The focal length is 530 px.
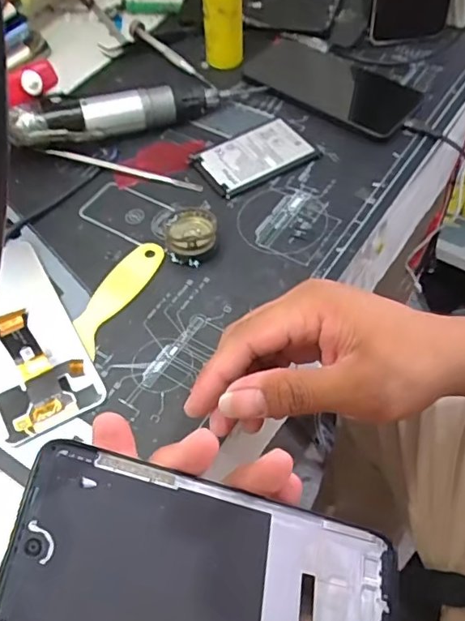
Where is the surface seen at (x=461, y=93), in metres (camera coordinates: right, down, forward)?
(0.215, -0.202, 0.536)

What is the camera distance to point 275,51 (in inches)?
22.96

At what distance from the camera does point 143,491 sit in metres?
0.189

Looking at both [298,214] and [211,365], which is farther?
[298,214]

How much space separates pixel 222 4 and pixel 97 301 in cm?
30.0

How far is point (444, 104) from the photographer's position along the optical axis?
0.524 m

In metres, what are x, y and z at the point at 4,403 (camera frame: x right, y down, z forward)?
(-0.151, 0.061, 0.342)

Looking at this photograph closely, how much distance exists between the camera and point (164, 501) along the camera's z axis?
0.192 meters

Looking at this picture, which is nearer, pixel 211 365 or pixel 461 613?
pixel 211 365

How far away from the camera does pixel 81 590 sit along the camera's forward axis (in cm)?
16.5

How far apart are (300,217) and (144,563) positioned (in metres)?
0.316

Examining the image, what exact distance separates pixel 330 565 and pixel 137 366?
0.633 ft

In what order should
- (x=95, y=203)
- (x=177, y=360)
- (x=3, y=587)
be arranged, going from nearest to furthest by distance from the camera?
(x=3, y=587), (x=177, y=360), (x=95, y=203)

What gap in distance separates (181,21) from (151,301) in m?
0.349

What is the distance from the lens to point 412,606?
55.5 centimetres

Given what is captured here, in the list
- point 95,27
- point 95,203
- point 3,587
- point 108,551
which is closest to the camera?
point 3,587

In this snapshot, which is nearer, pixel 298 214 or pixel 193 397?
pixel 193 397

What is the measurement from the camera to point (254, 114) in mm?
512

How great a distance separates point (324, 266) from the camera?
0.406 m

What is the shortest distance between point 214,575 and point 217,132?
1.312 feet

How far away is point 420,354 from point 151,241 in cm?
23.4

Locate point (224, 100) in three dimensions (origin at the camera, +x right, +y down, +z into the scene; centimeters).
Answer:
(-0.8, -19.2, 51.5)

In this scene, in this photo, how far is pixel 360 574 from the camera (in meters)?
0.221
